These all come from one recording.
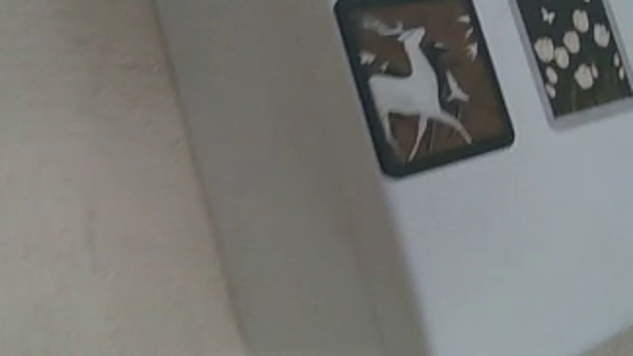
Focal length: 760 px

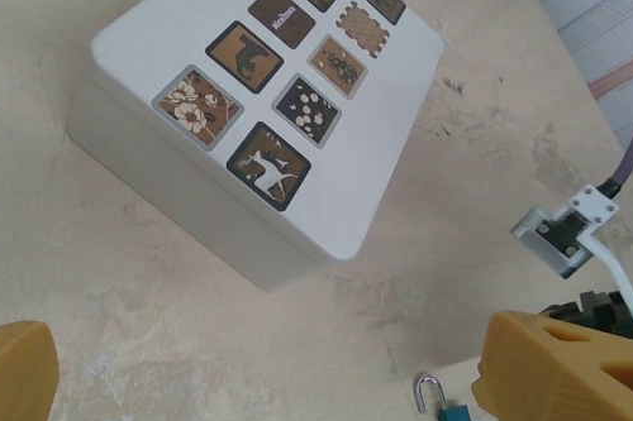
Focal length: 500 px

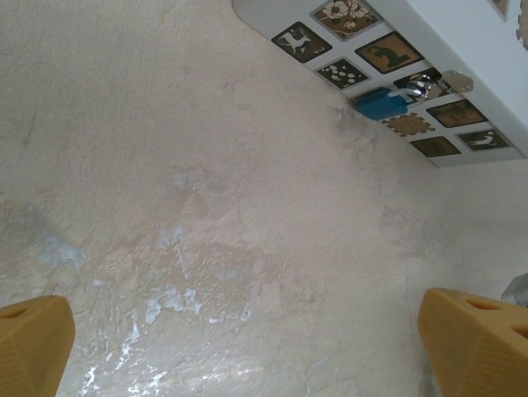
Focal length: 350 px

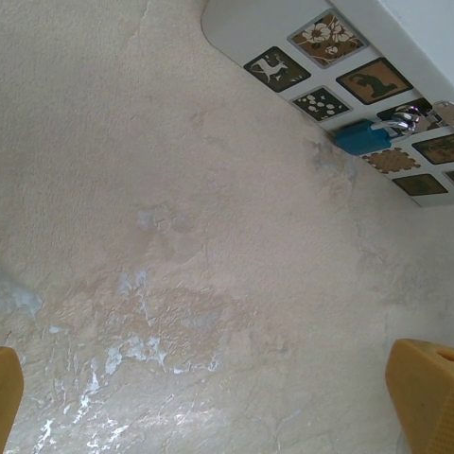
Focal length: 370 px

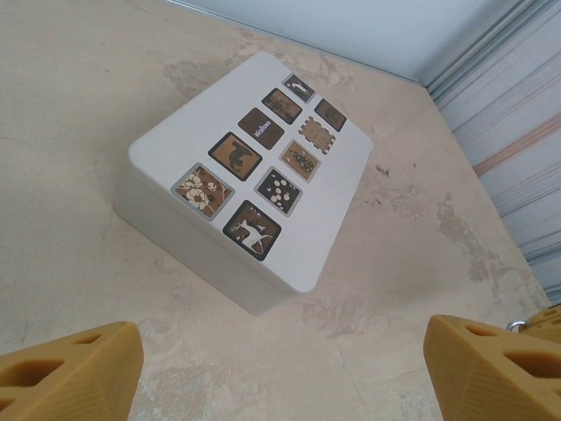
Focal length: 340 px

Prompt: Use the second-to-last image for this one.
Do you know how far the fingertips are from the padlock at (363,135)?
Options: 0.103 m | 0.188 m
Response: 0.188 m

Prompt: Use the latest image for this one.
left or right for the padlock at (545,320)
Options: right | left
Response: right

